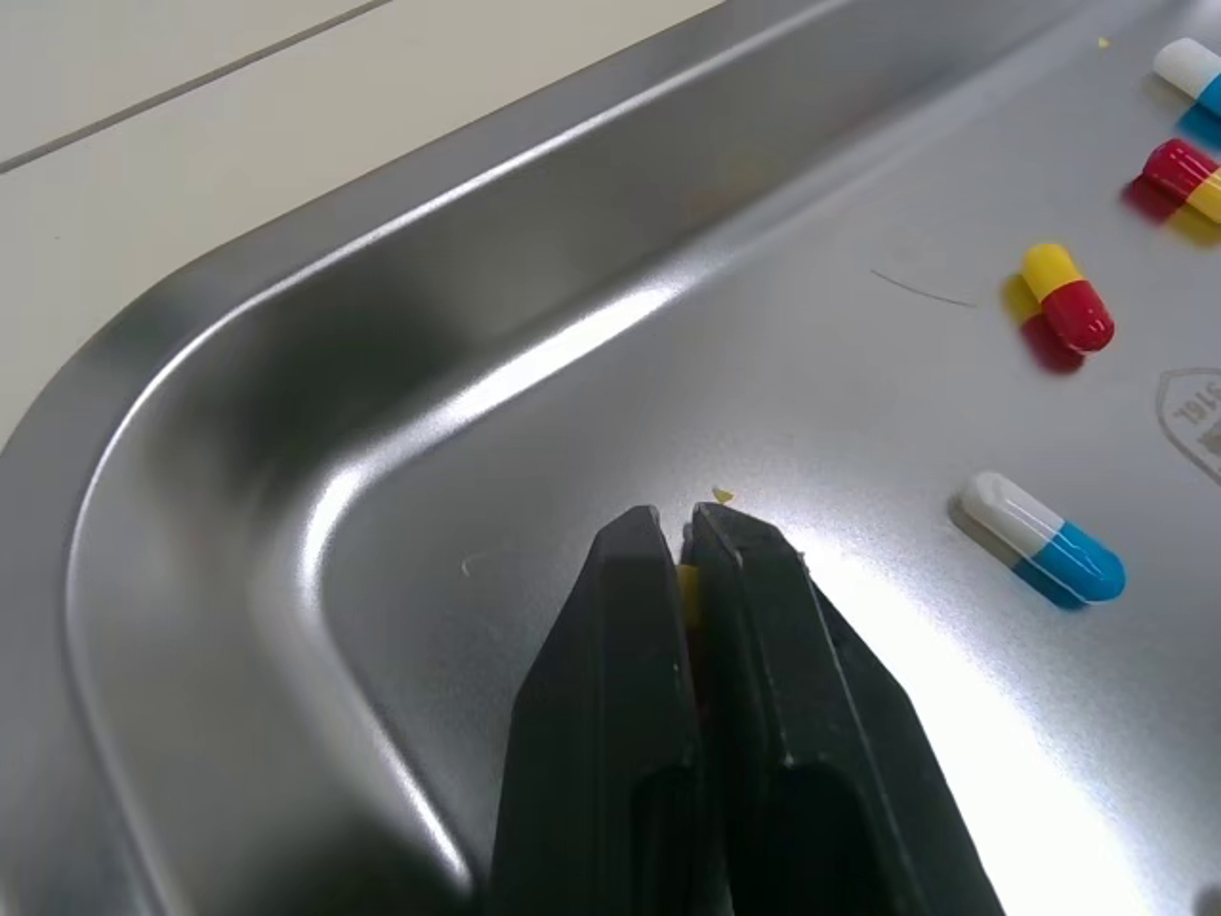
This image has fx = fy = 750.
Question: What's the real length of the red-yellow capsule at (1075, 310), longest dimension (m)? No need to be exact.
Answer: 0.02

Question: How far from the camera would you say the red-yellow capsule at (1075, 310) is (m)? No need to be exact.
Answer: 0.12

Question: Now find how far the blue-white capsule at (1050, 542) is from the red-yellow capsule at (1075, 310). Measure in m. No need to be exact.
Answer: 0.04

